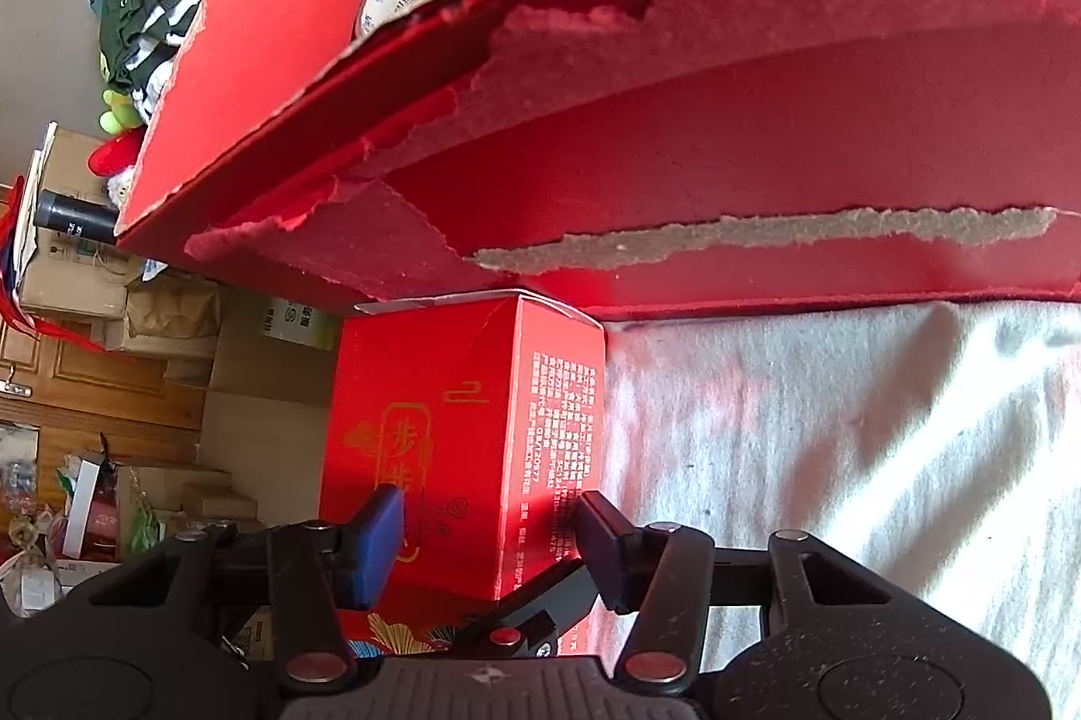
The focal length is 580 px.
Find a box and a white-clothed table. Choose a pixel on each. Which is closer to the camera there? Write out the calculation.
Box: at (457, 413), depth ~ 15.8 cm
White-clothed table: at (837, 475), depth ~ 12.7 cm
Depths: 12.7 < 15.8
Closer: white-clothed table
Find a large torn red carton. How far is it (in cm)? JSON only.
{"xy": [799, 126], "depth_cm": 6.6}
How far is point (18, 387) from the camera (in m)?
1.735
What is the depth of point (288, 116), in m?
0.082
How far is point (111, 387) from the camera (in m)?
2.011
